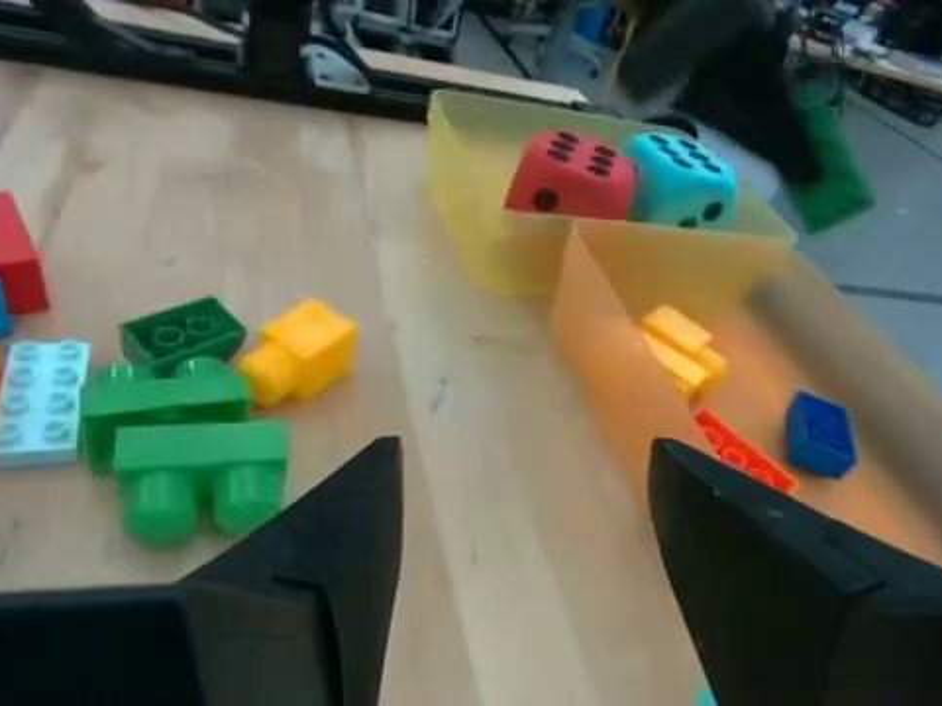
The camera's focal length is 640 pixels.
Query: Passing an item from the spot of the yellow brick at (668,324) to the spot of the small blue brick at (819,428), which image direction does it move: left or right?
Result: right
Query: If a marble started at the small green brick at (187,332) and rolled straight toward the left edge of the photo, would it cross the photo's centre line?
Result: no
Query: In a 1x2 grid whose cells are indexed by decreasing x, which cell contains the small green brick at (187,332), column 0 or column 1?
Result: column 1
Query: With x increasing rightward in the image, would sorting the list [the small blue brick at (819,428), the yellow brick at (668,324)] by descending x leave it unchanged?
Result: yes
